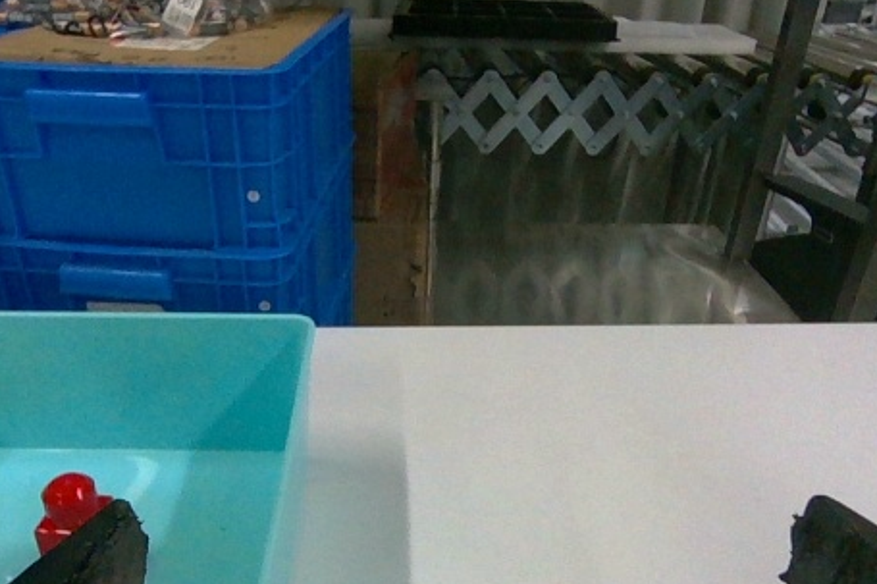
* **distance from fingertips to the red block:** 34.2 centimeters
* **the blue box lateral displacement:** 10.9 centimeters to the left
